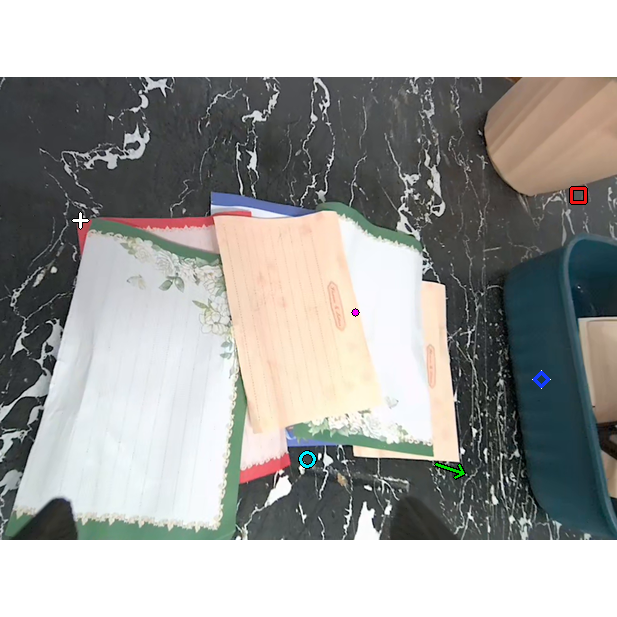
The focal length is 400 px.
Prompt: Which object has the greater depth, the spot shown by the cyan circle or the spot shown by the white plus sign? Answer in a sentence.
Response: Of the pair the spot shown by the cyan circle and the spot shown by the white plus sign, the one farther out is the spot shown by the cyan circle.

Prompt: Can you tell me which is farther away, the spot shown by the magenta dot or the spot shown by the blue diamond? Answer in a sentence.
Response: Of the spot shown by the magenta dot and the spot shown by the blue diamond, the more distant from the viewpoint is the spot shown by the blue diamond.

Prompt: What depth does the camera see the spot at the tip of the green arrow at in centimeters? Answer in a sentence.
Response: The spot at the tip of the green arrow has a depth from the camera of 35.7 cm.

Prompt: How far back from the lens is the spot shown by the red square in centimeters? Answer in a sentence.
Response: The picture puts the spot shown by the red square at a depth of 54.8 cm.

